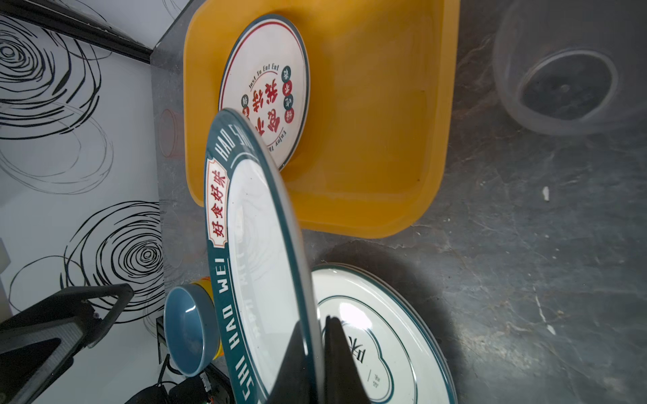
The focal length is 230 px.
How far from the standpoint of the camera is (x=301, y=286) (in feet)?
0.215

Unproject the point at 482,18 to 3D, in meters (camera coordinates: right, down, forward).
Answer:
(0.128, -0.131, 0.174)

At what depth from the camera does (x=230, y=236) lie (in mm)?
199

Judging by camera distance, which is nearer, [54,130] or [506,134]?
[506,134]

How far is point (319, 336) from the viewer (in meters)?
0.068

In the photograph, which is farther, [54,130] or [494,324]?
[54,130]

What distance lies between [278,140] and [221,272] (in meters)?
0.165

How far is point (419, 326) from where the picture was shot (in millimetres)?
186

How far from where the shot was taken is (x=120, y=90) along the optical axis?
2.064ft

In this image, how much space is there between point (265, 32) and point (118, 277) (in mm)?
708

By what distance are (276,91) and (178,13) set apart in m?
0.469

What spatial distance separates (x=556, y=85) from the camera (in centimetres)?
15.1

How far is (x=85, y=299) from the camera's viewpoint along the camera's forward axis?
241 millimetres

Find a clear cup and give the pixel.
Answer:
(567,87)

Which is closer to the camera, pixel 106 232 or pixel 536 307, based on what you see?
pixel 536 307

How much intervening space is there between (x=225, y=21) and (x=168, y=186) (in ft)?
1.416

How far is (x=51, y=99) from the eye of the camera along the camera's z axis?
1.750 ft

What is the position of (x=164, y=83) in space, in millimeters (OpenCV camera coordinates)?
(-383, -278, 574)
